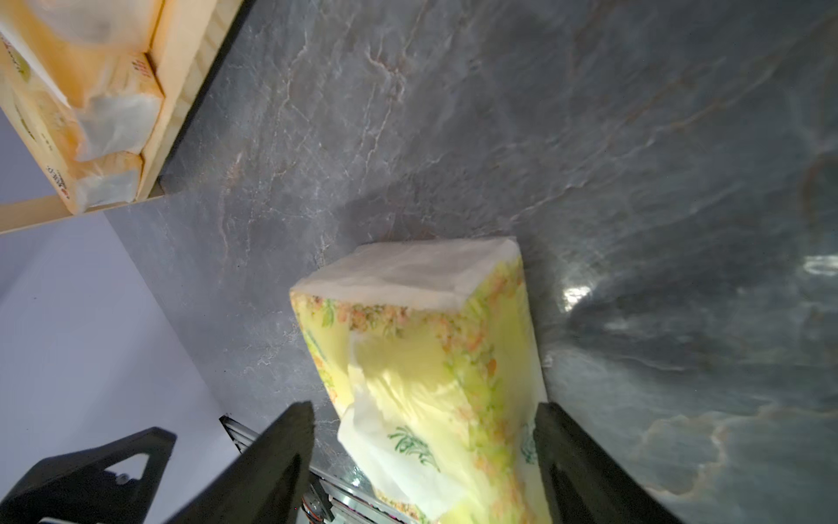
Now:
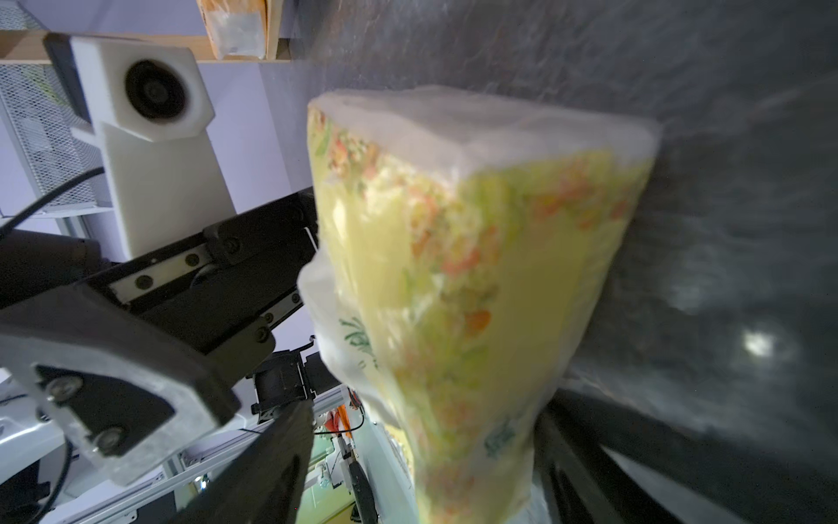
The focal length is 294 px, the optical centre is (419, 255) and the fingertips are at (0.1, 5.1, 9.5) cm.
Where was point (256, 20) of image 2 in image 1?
[132, 174]
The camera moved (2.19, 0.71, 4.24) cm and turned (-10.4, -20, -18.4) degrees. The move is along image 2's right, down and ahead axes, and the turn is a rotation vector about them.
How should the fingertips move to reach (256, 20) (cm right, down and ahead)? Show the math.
In image 1: (132, 174)
Lens distortion: small, but non-square pixels can throw off triangulation
Depth by eye: about 21.2 cm
Right of the camera: about -11.8 cm
Down from the camera: about -15.8 cm
From the fingertips = (right, down, depth) - fingertips = (-11.8, -15.8, 21.2) - (0.1, 5.1, 9.5) = (-11.9, -20.9, 11.7) cm
Between the fingers? no
